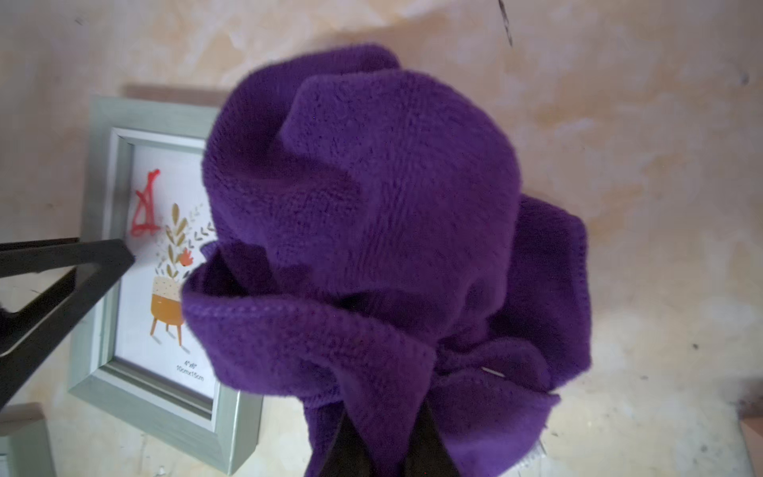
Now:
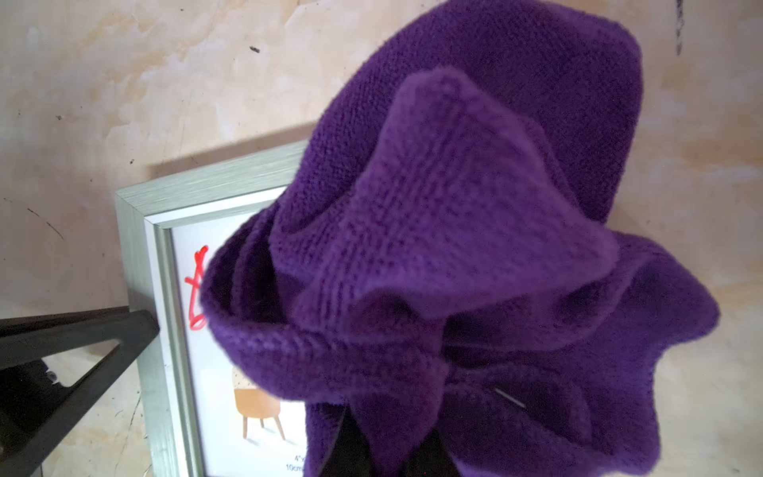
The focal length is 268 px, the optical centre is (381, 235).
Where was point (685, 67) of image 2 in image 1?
[518, 53]
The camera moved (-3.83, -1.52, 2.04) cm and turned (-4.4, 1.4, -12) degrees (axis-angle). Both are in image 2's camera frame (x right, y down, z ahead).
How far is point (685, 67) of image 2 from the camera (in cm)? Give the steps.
Match in image 1: (518, 53)
Lens distortion: small, but non-square pixels can throw off triangulation
Depth by eye ~ 10.2 cm
